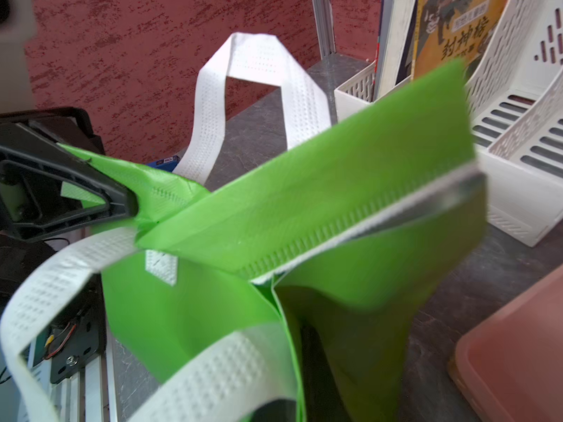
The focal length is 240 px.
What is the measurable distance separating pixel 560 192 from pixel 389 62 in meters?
0.274

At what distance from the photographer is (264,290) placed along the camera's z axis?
0.299 ft

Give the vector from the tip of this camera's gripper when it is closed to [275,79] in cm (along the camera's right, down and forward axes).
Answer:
(-1.4, -12.3, 4.7)

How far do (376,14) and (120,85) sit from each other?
1.958 feet

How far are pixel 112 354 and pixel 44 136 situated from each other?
12.33 inches

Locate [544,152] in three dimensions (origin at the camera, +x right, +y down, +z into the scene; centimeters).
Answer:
(37.0, -7.7, 30.7)

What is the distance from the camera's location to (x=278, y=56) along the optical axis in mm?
141

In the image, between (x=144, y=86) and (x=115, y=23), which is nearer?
(x=115, y=23)

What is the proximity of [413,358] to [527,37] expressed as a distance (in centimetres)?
45.9

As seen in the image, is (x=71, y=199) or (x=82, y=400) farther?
(x=82, y=400)

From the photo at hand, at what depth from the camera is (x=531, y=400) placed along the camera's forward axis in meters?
0.192

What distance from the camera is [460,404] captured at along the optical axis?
20.7 cm

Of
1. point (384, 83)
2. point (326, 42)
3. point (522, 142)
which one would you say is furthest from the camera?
point (326, 42)

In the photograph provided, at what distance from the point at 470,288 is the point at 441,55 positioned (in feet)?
0.839

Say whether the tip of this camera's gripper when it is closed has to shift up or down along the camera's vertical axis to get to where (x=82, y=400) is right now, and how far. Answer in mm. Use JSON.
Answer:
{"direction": "down", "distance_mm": 177}

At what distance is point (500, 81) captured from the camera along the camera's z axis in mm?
357

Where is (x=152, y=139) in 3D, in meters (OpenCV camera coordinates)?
(-0.324, -0.169, 0.621)

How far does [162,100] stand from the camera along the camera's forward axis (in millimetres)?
584

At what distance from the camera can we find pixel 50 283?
99 millimetres

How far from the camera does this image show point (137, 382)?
31.6 centimetres

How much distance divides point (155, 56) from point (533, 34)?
0.689 metres

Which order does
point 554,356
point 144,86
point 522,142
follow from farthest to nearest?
1. point 144,86
2. point 522,142
3. point 554,356

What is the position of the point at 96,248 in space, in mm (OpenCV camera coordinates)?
(-84, 16, 114)

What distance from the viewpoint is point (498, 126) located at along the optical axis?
13.83 inches

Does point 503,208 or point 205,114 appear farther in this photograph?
point 503,208

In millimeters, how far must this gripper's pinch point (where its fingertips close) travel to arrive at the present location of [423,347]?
214

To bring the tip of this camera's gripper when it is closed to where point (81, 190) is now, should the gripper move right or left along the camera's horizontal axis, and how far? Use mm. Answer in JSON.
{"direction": "left", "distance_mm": 128}
